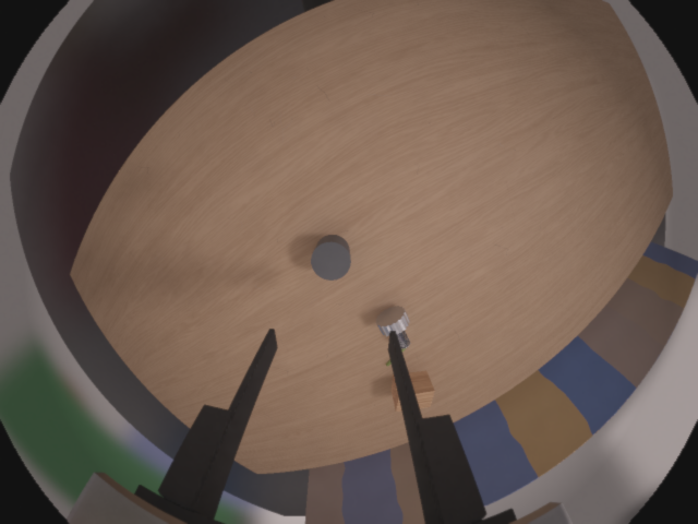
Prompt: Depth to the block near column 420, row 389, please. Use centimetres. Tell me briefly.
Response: The range from the camera to the block near column 420, row 389 is 29.4 centimeters.

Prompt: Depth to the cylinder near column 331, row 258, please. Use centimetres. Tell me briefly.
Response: The range from the camera to the cylinder near column 331, row 258 is 23.2 centimeters.

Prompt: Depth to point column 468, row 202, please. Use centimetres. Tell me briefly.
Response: The range from the camera to point column 468, row 202 is 25.6 centimeters.

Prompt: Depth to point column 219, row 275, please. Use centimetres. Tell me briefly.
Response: The range from the camera to point column 219, row 275 is 27.6 centimeters.

